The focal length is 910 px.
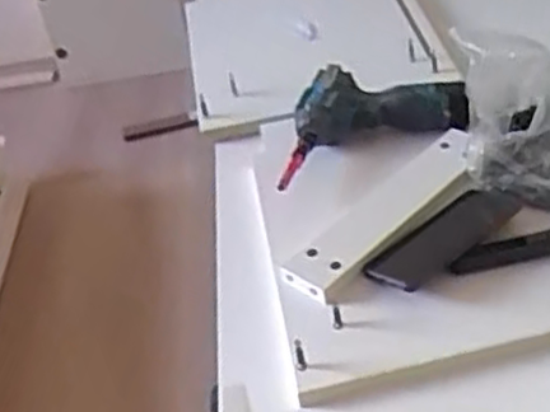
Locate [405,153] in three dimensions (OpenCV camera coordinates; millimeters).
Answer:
(160, -65, 1104)

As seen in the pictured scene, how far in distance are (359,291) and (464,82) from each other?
369 millimetres

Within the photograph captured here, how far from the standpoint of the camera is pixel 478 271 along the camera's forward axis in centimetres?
90.5

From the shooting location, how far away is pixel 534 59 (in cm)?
102.0

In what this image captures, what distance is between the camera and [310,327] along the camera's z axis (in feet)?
2.934

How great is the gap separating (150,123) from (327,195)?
1857 mm

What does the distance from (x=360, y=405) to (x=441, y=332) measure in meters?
0.111

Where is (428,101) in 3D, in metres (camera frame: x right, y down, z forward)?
(0.194, -0.133, 1.134)

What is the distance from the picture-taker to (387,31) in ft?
4.531

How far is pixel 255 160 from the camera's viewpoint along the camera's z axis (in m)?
1.170

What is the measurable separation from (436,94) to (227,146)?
28.1 cm

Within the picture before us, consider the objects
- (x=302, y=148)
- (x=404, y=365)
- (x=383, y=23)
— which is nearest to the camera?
(x=404, y=365)

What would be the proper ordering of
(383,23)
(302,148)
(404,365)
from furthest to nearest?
1. (383,23)
2. (302,148)
3. (404,365)

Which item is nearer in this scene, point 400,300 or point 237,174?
point 400,300

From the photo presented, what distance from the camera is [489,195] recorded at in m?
1.021

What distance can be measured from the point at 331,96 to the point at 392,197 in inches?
5.97

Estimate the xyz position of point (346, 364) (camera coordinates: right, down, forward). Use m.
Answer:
(0.067, 0.147, 0.844)

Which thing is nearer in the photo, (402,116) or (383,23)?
(402,116)

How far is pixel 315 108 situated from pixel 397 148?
115 millimetres

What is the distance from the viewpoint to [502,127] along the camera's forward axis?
104.8 centimetres

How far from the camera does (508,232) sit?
0.934 m

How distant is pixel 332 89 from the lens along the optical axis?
1.153 metres
